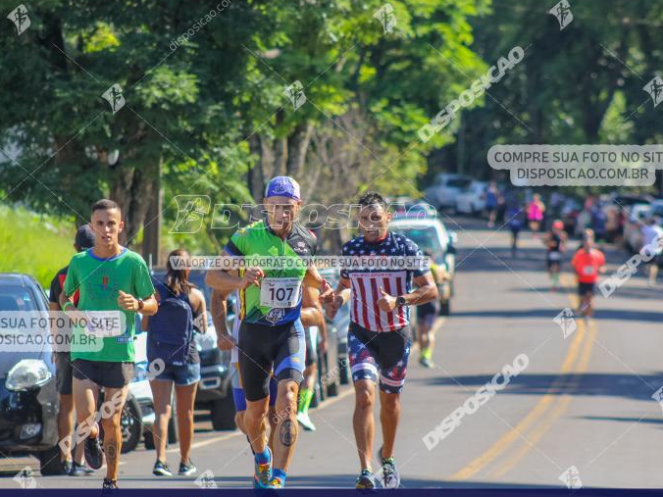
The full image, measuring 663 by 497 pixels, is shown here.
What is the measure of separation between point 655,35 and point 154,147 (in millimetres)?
44703

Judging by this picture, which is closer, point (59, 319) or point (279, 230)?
point (279, 230)

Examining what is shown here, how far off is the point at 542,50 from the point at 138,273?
57027 mm

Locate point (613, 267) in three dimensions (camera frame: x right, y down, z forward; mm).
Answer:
(8850, 586, 49522)

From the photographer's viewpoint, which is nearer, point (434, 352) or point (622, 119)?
point (434, 352)

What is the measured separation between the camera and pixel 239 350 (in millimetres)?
10439

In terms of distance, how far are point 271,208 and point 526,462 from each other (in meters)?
4.98

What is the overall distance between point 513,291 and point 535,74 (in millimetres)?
26699

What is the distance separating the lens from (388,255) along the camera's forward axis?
11057 millimetres

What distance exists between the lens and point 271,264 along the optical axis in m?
10.3

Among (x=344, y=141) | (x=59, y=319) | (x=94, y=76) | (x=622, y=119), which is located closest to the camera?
(x=59, y=319)

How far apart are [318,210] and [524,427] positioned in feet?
62.4

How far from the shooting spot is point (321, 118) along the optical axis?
27939 mm

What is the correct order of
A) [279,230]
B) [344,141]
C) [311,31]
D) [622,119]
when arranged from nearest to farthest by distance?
[279,230]
[311,31]
[344,141]
[622,119]

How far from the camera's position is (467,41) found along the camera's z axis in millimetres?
44369

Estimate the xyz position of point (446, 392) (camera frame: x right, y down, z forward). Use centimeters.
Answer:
(157, 196, 2138)

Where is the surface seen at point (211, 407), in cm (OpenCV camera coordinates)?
(-136, 180, 1773)

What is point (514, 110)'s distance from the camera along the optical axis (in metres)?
72.5

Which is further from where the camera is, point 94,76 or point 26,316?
point 94,76

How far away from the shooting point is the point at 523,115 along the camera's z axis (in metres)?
71.9

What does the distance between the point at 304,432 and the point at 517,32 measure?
164ft

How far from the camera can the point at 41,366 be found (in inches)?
518

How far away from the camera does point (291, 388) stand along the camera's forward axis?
10.1 m
